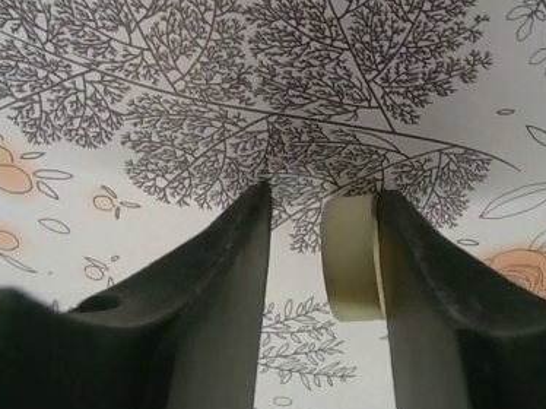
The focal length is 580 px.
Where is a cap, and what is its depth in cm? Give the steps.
Location: (354, 262)
Opposite edges: (345, 196), (358, 321)
Apparent size = sqrt((358 - 345)**2 + (321 - 196)**2) = 126 px
True size ~ 3.1 cm
Distance = focal length * true size / apparent size = 580 * 3.1 / 126 = 14.3 cm
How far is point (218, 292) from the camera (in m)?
0.082
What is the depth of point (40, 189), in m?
0.152
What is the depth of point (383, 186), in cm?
14.7
